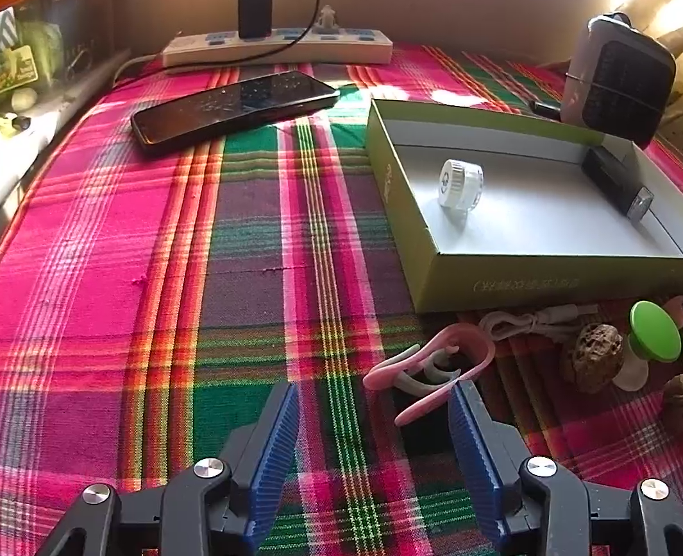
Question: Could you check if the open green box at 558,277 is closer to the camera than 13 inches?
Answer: Yes

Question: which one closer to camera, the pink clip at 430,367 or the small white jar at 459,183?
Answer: pink clip

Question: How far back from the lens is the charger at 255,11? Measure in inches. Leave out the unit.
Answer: 13.8

